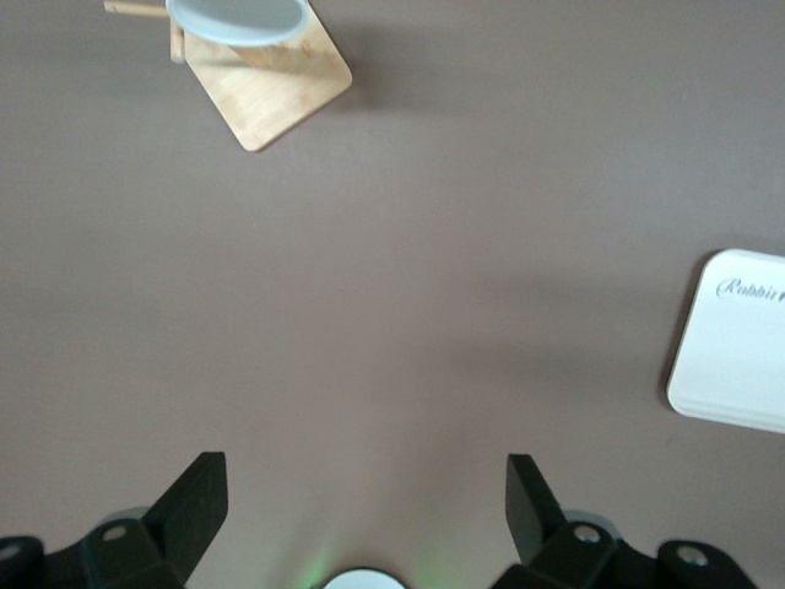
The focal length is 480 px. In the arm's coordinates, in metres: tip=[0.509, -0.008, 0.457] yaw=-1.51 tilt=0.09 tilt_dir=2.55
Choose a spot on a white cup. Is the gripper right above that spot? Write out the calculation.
White cup: pixel (238, 23)
Spot straight below the gripper: (407, 291)
Gap right in the image ~ -0.118 m
Gap up in the image ~ 0.242 m
Image right, in the arm's axes = (cos(yaw), sin(yaw)) = (cos(-1.51), sin(-1.51)) = (0.061, -0.998)
Image up, in the arm's axes = (-sin(yaw), cos(yaw)) = (0.998, 0.061)
Move = gap right * image right + gap up * image up = -0.118 * (0.061, -0.998) + 0.242 * (0.998, 0.061) = (0.234, 0.133) m
Goal = tip + move = (0.509, -0.008) + (0.234, 0.133) = (0.743, 0.125) m
Distance to move = sqrt(0.234**2 + 0.133**2) = 0.269 m
Lined up (within 0.02 m)? 0.269 >= 0.02, so no
